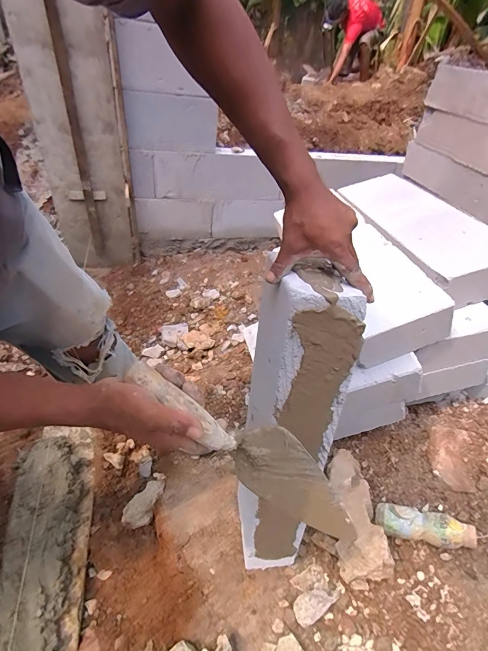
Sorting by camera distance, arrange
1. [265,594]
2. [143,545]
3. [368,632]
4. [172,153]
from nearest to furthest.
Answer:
[368,632]
[265,594]
[143,545]
[172,153]

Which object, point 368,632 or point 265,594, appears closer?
point 368,632

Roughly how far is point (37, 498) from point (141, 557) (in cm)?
32.2

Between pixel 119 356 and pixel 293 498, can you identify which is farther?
pixel 119 356

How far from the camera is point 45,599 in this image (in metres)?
0.74

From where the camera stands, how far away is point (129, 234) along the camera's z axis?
170.6cm

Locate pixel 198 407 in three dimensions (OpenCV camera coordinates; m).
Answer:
(-0.050, 0.090, 0.373)

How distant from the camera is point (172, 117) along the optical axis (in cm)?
152.9

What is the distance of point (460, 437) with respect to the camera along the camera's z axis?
77.6 cm

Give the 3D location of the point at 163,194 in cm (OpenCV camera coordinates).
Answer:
(-38.2, -61.9, 167.0)

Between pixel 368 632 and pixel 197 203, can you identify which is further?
pixel 197 203

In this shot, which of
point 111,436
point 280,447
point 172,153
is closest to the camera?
point 280,447

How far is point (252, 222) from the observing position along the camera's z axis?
6.288 ft

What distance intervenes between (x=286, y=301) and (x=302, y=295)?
0.092ft

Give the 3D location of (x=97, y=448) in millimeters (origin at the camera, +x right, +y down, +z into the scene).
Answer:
(-461, 388, 1068)

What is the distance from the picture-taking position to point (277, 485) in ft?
1.32

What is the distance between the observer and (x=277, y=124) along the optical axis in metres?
0.39

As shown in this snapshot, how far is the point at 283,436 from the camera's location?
393mm

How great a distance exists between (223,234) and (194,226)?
0.18 meters

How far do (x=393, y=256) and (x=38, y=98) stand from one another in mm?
1485

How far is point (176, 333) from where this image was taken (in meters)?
1.37

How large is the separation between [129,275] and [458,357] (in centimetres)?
156.7

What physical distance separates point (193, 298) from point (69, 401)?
1219 mm
